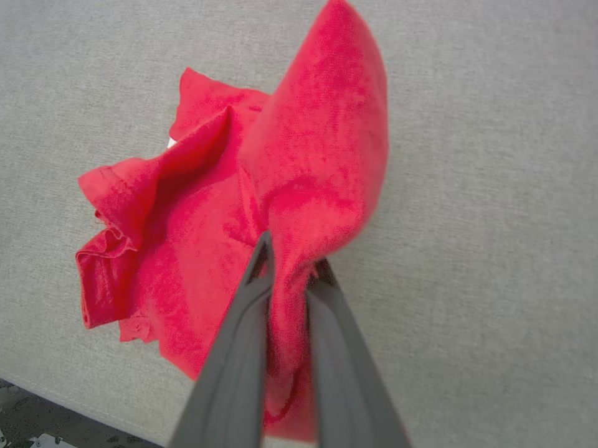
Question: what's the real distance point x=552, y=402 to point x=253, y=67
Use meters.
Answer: 0.308

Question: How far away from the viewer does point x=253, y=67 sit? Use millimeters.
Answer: 250

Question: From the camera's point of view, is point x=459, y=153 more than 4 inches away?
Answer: Yes.

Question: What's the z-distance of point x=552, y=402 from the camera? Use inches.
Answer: 7.0

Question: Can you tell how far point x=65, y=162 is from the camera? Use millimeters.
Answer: 244

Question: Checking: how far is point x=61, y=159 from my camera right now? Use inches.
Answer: 9.7

